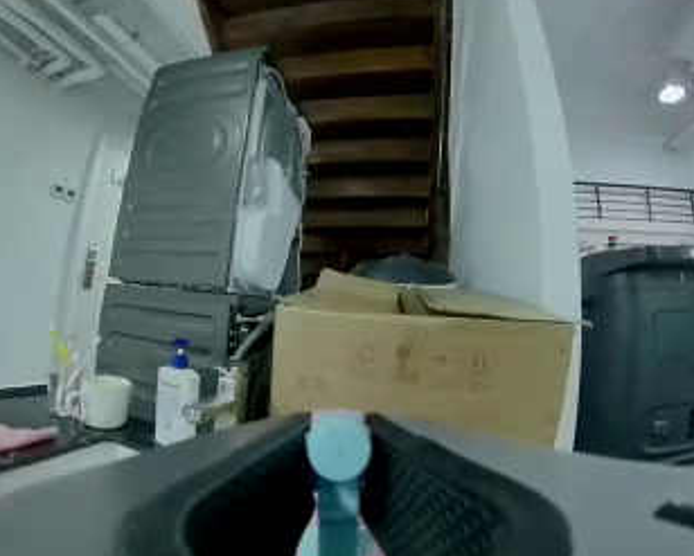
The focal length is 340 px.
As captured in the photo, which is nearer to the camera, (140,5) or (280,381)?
(280,381)

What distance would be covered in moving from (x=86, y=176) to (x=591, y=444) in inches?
130.33

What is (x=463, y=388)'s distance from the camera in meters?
0.530

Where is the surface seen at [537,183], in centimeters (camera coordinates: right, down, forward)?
(47.4, -23.0, 76.4)

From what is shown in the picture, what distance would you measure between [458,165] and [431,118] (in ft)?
1.195

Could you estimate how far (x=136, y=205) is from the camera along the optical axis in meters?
1.020

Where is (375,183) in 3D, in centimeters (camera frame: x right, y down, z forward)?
(20.5, -68.3, 238.8)

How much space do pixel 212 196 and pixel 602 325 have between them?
121.2 cm

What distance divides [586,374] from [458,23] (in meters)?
1.837

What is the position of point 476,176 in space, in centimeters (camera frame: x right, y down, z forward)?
(61.9, -47.8, 152.1)

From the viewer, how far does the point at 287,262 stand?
1235 millimetres

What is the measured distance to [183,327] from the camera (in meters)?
0.934

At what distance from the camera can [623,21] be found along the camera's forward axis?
5.866ft

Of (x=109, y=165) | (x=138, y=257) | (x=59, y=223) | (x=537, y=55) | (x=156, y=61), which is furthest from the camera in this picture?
(x=109, y=165)

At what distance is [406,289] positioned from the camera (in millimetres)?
1088

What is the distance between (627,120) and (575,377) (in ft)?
12.931

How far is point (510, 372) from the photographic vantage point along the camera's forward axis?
517mm

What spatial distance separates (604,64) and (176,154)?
349.7cm

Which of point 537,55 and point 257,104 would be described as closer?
point 537,55

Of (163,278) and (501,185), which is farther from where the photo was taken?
(501,185)

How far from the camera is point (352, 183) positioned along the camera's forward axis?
7.926 ft

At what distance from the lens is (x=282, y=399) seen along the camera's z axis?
60.0 cm

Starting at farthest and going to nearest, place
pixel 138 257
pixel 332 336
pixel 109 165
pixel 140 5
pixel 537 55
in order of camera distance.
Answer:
pixel 109 165, pixel 140 5, pixel 138 257, pixel 537 55, pixel 332 336
